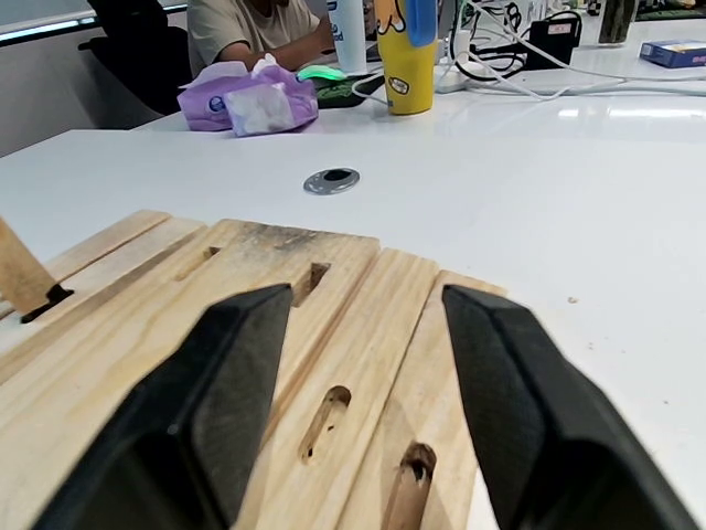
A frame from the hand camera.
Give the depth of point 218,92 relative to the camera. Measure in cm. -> 55.2cm
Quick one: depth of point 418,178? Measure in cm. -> 32.0cm
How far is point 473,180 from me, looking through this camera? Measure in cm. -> 30.0cm
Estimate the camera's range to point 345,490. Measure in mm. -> 104mm
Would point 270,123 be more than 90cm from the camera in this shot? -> no
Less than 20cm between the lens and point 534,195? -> no
